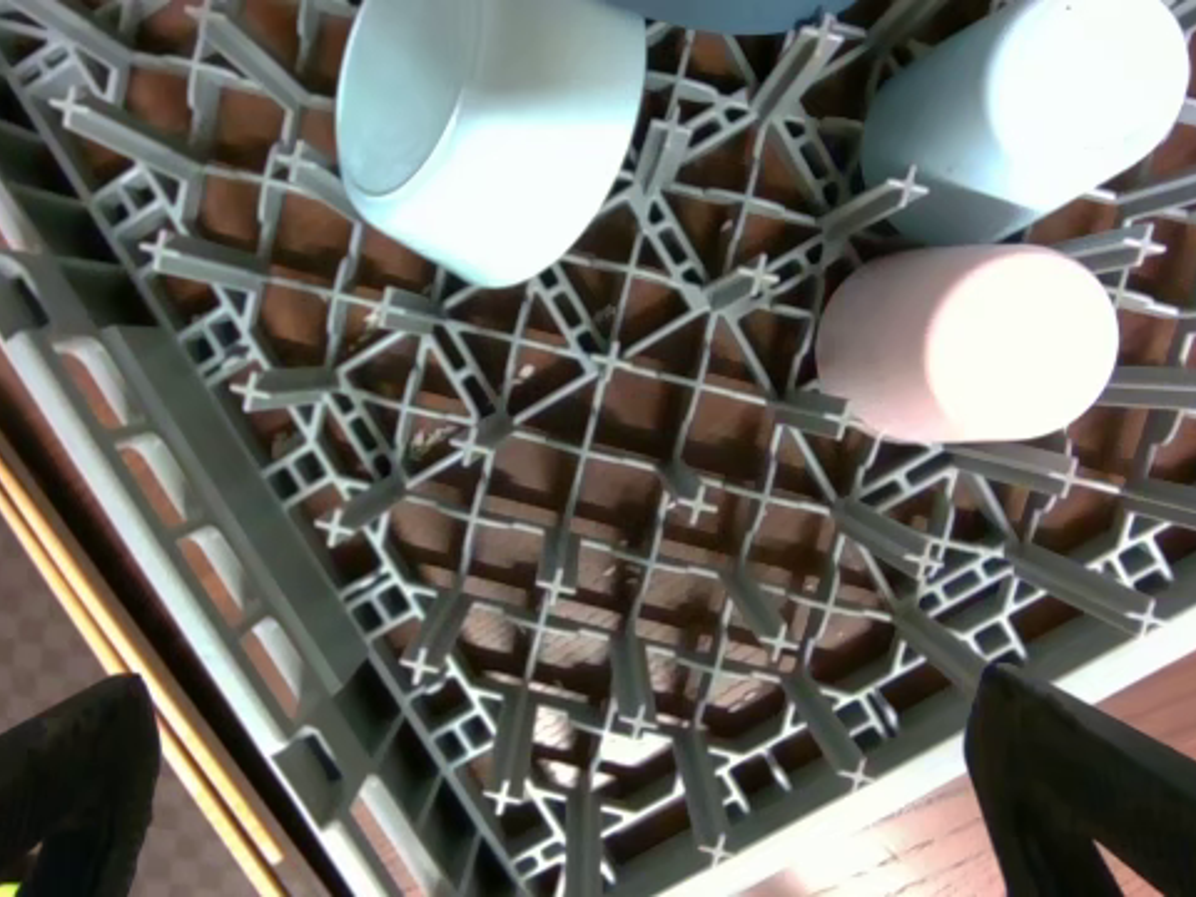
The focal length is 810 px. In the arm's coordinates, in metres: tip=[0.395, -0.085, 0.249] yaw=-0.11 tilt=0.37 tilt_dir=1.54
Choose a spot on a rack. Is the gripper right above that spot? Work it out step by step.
Rack: at (591, 599)
Where the gripper would land: (581, 493)
Gap right in the picture ≈ 0.004 m
Gap up in the picture ≈ -0.048 m
Picture right, in the arm's axes = (cos(yaw), sin(yaw)) = (cos(-0.11), sin(-0.11)) = (0.994, -0.110)
Picture up, in the arm's axes = (-sin(yaw), cos(yaw)) = (0.110, 0.994)
Move = gap right · picture right + gap up · picture up = 0.004 · (0.994, -0.110) + (-0.048) · (0.110, 0.994) = (-0.001, -0.048) m
Target = tip + move = (0.395, -0.085) + (-0.001, -0.048) = (0.394, -0.133) m
Length of the move = √((-0.001)² + (-0.048)²) = 0.048 m
Lined up (within 0.02 m)? 0.048 ≥ 0.02, so no
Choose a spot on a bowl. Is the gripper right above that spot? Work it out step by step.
Bowl: at (492, 138)
Where the gripper would land: (581, 493)
Gap right in the picture ≈ -0.025 m
Gap up in the picture ≈ 0.114 m
Picture right, in the arm's axes = (cos(yaw), sin(yaw)) = (cos(-0.11), sin(-0.11)) = (0.994, -0.110)
Picture up, in the arm's axes = (-sin(yaw), cos(yaw)) = (0.110, 0.994)
Move = gap right · picture right + gap up · picture up = -0.025 · (0.994, -0.110) + 0.114 · (0.110, 0.994) = (-0.012, 0.116) m
Target = tip + move = (0.395, -0.085) + (-0.012, 0.116) = (0.383, 0.031) m
Length of the move = √((-0.012)² + 0.116²) = 0.117 m
Lined up (within 0.02 m)? 0.117 ≥ 0.02, so no
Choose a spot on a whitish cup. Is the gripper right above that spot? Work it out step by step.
Whitish cup: at (965, 347)
Where the gripper would land: (581, 493)
Gap right in the picture ≈ 0.115 m
Gap up in the picture ≈ 0.056 m
Picture right, in the arm's axes = (cos(yaw), sin(yaw)) = (cos(-0.11), sin(-0.11)) = (0.994, -0.110)
Picture up, in the arm's axes = (-sin(yaw), cos(yaw)) = (0.110, 0.994)
Move = gap right · picture right + gap up · picture up = 0.115 · (0.994, -0.110) + 0.056 · (0.110, 0.994) = (0.120, 0.043) m
Target = tip + move = (0.395, -0.085) + (0.120, 0.043) = (0.515, -0.042) m
Length of the move = √(0.120² + 0.043²) = 0.127 m
Lined up (within 0.02 m)? 0.127 ≥ 0.02, so no
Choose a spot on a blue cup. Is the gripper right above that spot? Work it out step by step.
Blue cup: at (1027, 100)
Where the gripper would land: (581, 493)
Gap right in the picture ≈ 0.130 m
Gap up in the picture ≈ 0.127 m
Picture right, in the arm's axes = (cos(yaw), sin(yaw)) = (cos(-0.11), sin(-0.11)) = (0.994, -0.110)
Picture up, in the arm's axes = (-sin(yaw), cos(yaw)) = (0.110, 0.994)
Move = gap right · picture right + gap up · picture up = 0.130 · (0.994, -0.110) + 0.127 · (0.110, 0.994) = (0.143, 0.112) m
Target = tip + move = (0.395, -0.085) + (0.143, 0.112) = (0.538, 0.027) m
Length of the move = √(0.143² + 0.112²) = 0.182 m
Lined up (within 0.02 m)? 0.182 ≥ 0.02, so no
